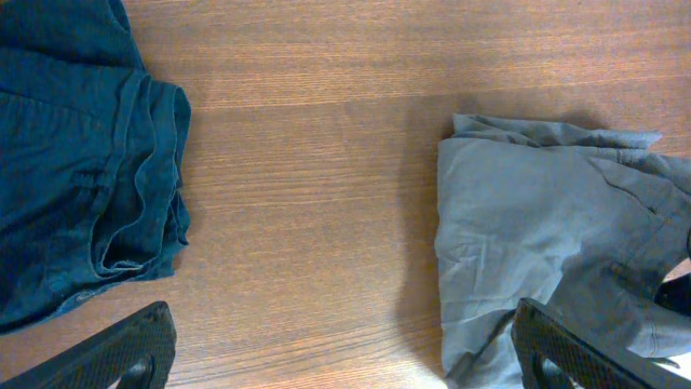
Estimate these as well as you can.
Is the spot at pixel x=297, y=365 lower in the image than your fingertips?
yes
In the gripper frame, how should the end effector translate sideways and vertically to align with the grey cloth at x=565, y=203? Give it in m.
0.215 m right, 0.086 m down
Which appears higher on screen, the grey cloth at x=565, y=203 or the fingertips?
the grey cloth at x=565, y=203
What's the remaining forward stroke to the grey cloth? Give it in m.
0.233 m
